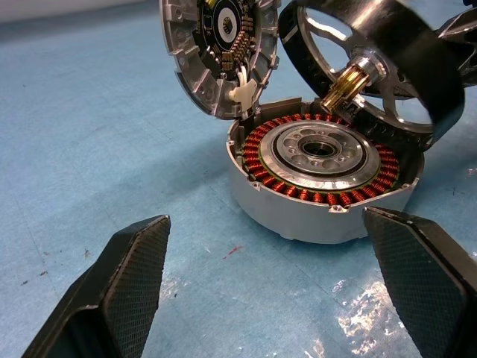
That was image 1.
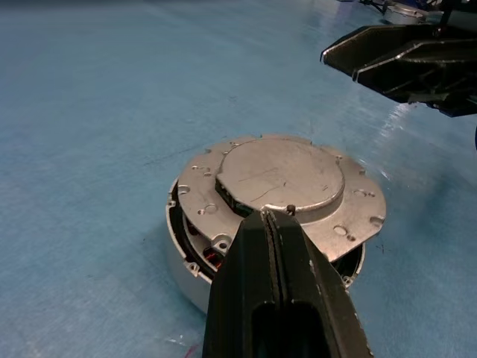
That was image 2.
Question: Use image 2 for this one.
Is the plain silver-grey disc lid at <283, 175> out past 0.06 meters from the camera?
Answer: Yes

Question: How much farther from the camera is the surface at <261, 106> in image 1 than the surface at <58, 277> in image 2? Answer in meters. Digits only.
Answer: 0.03

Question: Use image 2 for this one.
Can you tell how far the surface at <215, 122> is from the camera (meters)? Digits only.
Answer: 0.26

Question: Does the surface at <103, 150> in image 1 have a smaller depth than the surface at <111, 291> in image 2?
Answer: No

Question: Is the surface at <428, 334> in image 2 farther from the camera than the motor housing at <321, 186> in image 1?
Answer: Yes

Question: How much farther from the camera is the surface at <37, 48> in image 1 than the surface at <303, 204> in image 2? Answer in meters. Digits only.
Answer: 0.22

